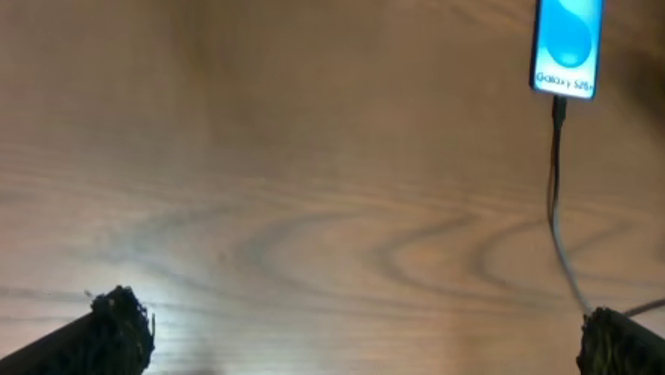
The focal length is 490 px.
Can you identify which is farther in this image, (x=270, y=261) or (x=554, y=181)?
(x=554, y=181)

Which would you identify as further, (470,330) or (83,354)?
(470,330)

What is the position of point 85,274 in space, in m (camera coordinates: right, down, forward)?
(-0.180, 0.063, 0.372)

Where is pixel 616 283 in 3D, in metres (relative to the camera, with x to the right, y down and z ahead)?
(0.302, 0.103, 0.505)

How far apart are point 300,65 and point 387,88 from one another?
0.261 ft

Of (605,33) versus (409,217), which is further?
(605,33)

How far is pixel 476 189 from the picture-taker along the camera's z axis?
0.455 meters

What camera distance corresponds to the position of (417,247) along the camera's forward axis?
44.2cm

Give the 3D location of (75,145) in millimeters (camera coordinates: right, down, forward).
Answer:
(-185, -31, 364)

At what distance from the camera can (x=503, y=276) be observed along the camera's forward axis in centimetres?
46.8

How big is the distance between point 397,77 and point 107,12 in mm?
235

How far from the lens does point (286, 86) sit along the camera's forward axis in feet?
1.316

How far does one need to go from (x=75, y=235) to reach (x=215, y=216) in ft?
0.323

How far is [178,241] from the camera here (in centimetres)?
38.8

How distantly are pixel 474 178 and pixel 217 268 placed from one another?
243mm

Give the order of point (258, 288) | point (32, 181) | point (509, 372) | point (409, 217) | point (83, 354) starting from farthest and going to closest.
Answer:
point (509, 372) > point (409, 217) > point (258, 288) > point (32, 181) > point (83, 354)

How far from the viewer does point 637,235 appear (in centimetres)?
50.9

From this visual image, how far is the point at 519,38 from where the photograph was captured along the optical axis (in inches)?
18.05

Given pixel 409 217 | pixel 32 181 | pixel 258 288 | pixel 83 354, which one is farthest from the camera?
pixel 409 217

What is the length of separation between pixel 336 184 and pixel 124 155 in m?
0.166

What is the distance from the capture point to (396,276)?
0.438m

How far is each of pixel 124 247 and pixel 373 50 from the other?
0.837ft

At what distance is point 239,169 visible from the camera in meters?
0.396
